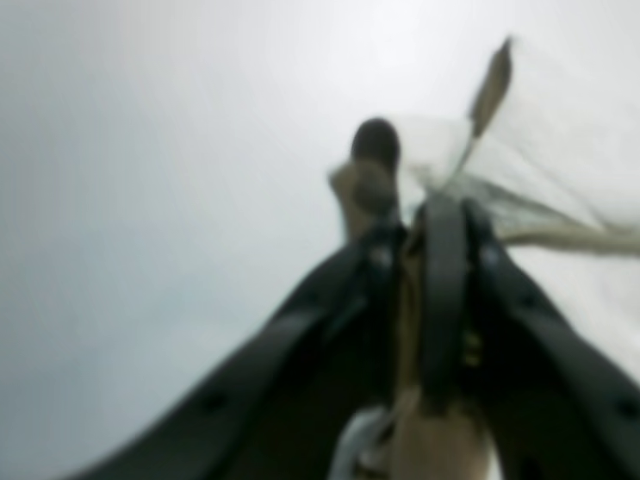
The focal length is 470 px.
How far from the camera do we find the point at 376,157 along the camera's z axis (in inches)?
4.31

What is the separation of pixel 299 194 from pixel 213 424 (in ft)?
0.19

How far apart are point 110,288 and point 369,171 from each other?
5.9 cm

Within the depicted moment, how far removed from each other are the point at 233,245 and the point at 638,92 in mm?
117

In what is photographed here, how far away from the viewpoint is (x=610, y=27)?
118 millimetres

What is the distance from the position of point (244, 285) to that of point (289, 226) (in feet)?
0.05

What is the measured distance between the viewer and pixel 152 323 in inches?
4.22

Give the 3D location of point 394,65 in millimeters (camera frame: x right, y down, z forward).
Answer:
(18, -42, 112)

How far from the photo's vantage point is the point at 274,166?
10.9 centimetres

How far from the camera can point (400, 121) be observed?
111 millimetres

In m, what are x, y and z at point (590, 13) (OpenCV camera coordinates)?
(0.073, -0.062, 0.117)

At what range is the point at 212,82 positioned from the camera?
10.8 cm

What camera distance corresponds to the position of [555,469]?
0.202 feet

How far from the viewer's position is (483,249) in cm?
9.5

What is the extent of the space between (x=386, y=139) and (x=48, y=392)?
0.289ft

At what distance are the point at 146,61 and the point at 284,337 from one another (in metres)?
0.07

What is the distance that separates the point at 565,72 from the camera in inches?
4.59

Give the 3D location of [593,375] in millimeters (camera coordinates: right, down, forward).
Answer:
(39, 20, 61)
